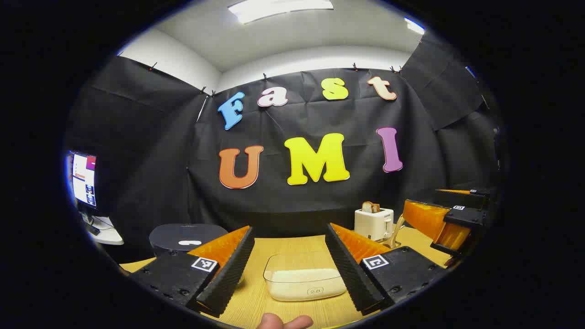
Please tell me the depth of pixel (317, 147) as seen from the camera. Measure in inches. around 28.7 in
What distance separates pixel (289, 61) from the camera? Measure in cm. around 128.2 cm
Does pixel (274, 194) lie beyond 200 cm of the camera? no
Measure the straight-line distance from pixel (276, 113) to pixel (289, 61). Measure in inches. around 44.0 in
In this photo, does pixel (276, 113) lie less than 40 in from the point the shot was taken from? yes
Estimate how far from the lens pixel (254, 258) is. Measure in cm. around 44.2 cm
